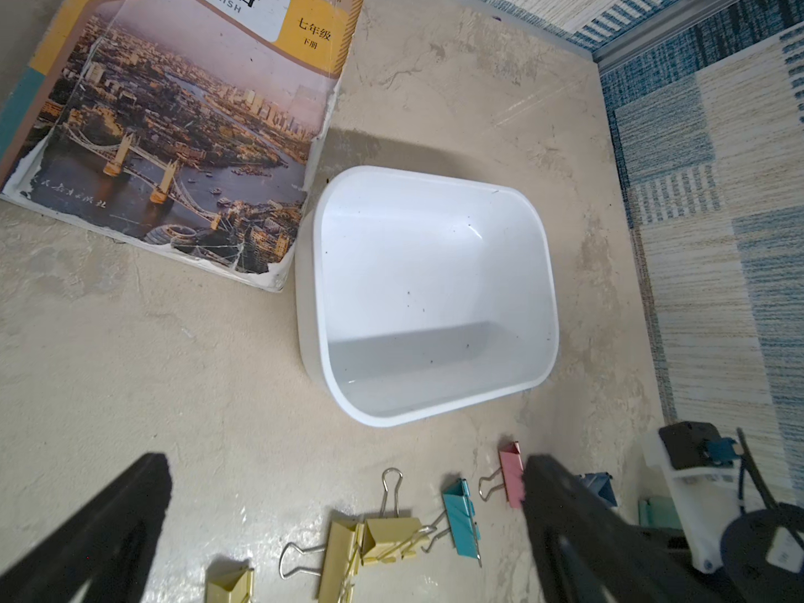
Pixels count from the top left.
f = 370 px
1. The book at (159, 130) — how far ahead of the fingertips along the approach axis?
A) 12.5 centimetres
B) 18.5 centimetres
B
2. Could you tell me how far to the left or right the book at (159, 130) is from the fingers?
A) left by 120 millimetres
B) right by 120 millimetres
A
